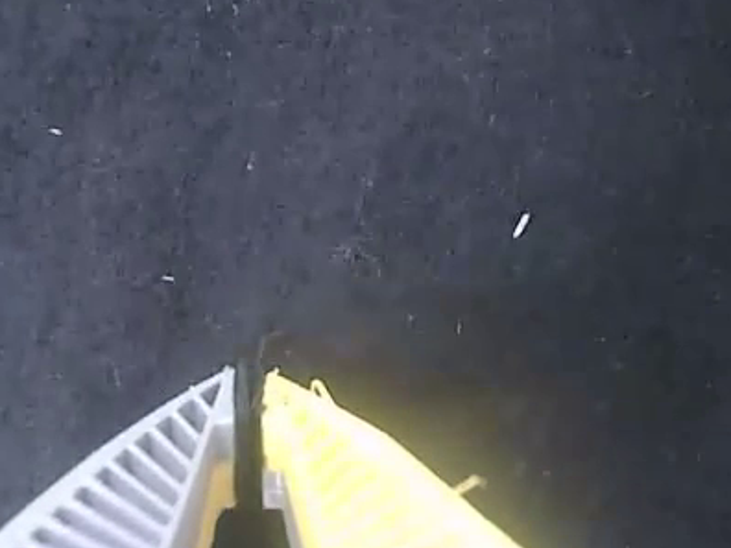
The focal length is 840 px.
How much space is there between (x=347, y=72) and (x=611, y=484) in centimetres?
8.1

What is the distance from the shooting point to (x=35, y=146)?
5.23 inches

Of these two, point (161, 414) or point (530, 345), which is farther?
point (530, 345)

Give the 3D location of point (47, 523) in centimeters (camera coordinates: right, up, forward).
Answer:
(-3.6, -2.8, 9.4)

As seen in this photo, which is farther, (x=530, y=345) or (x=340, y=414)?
(x=530, y=345)

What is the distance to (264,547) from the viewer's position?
12.5cm

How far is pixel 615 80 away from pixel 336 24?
0.05 m

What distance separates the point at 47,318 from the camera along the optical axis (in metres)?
0.13

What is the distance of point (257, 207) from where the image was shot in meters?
0.14

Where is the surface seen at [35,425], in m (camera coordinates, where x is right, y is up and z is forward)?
(-0.052, -0.024, 0.131)

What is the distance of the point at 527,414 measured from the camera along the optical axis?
140mm

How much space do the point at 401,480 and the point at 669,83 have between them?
3.33 inches

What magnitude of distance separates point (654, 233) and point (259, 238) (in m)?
0.07

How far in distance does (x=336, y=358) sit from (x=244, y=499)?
27 mm

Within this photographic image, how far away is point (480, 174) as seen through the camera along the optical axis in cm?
14.1

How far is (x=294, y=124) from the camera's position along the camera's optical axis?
13.8 cm

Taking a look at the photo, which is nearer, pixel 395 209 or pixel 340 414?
pixel 340 414

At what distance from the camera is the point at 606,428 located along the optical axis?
0.462 ft

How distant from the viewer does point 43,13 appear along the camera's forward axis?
0.440 ft

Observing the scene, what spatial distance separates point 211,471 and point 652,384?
0.246 ft

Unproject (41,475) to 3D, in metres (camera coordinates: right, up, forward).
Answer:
(-0.051, -0.032, 0.130)
